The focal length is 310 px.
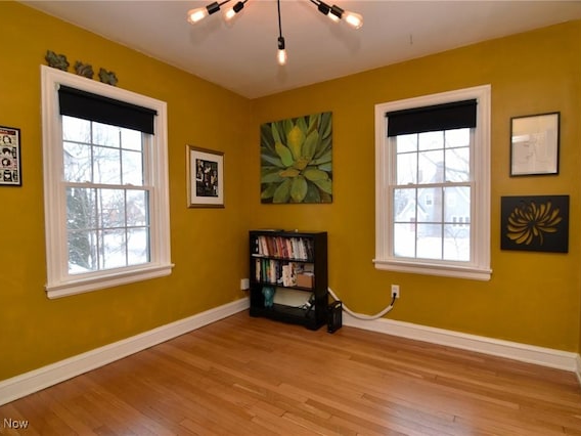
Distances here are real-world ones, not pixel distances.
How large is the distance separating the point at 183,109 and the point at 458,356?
3350 mm

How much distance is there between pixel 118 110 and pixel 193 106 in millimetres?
821

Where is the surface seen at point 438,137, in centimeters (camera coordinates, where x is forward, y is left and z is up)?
(283, -135, 73)

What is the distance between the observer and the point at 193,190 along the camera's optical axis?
128 inches

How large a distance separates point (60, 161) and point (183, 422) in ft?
6.37

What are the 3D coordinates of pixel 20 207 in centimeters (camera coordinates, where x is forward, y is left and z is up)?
(212, 177, 7)

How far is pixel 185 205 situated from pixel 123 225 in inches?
24.2

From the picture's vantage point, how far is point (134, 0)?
209 centimetres

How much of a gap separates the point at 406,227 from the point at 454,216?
1.42ft

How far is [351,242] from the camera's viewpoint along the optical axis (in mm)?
3252

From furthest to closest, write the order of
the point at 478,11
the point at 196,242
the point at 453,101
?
1. the point at 196,242
2. the point at 453,101
3. the point at 478,11

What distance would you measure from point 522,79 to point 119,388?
376cm

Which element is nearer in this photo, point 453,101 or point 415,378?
point 415,378

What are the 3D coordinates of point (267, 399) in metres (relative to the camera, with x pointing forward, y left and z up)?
(2.02, 0.15, -1.17)

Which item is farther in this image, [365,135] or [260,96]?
[260,96]

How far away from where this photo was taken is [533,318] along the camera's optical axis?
2.41m

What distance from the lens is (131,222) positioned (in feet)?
9.22

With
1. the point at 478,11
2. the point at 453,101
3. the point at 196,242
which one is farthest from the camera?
the point at 196,242

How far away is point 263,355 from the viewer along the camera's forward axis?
2.64 meters

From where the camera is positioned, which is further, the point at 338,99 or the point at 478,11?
the point at 338,99

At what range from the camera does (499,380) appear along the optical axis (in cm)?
217

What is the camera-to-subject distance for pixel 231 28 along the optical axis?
242 centimetres

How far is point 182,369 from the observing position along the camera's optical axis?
7.97 feet
